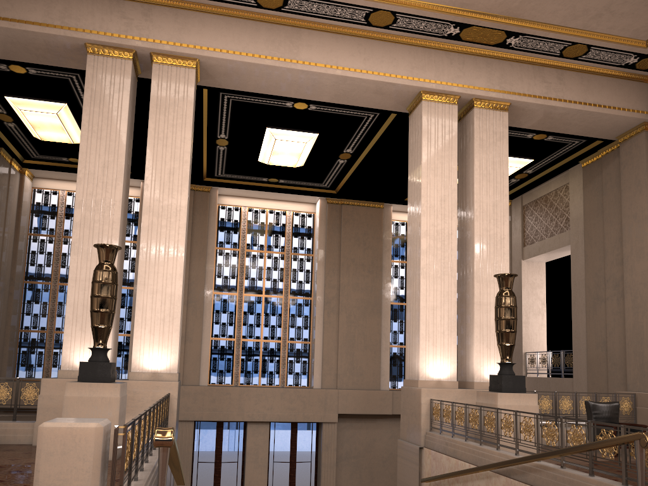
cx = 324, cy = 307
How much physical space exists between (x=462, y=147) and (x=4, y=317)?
12.0m

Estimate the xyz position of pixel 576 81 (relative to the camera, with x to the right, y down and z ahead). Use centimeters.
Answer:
(489, -436, 1078)

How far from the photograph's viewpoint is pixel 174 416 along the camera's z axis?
8462mm

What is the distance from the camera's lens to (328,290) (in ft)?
54.0

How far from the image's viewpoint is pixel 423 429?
30.4ft

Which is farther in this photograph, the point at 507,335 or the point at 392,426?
the point at 392,426

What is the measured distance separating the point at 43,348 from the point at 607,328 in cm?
1418

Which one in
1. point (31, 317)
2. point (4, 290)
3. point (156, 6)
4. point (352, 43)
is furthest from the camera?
point (31, 317)

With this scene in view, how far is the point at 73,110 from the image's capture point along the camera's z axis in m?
11.8

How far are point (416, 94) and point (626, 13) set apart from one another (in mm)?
3651

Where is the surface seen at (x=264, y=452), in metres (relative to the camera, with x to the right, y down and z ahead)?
(-1.65, 4.03, 15.40)

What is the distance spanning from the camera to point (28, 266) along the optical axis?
15.4m

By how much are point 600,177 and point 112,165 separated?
1035cm

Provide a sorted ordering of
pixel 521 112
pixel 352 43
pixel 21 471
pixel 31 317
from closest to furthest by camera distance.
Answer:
pixel 21 471, pixel 352 43, pixel 521 112, pixel 31 317

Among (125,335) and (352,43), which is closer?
(352,43)

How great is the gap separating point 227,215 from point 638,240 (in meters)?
10.8

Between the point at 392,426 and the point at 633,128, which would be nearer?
the point at 633,128

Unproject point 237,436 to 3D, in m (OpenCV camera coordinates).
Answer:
(-2.42, 3.64, 15.62)

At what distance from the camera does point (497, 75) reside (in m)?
10.4

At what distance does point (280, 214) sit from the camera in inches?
670

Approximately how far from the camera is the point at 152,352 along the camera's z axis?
8.78 meters

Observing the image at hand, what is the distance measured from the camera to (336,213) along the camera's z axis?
16.7 metres

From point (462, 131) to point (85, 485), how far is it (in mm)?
9645
